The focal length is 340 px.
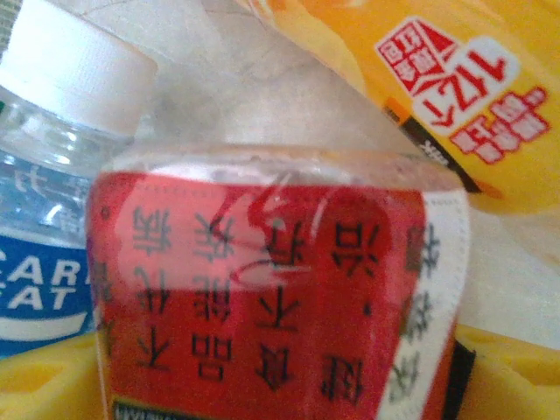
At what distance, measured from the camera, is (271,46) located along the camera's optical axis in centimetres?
10.8

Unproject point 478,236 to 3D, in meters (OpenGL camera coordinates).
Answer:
(0.060, -0.008, -0.102)

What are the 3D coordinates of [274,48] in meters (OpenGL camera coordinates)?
(0.000, 0.051, -0.108)

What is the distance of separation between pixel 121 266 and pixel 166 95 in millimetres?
77

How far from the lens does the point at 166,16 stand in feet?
0.373

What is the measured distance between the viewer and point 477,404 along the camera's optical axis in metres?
0.067

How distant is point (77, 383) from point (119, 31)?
110mm

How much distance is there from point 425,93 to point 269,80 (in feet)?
0.206

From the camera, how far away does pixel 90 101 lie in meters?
0.075

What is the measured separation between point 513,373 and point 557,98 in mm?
51

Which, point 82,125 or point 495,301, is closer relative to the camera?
point 82,125

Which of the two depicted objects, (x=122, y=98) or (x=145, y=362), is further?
(x=122, y=98)

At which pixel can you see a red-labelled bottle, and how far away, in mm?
[271, 280], 55 mm

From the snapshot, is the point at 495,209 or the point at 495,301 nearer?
the point at 495,209

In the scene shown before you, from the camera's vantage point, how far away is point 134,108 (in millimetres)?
83

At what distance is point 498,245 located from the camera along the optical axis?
101mm

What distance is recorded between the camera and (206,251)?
55mm

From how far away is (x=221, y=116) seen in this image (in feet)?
0.373
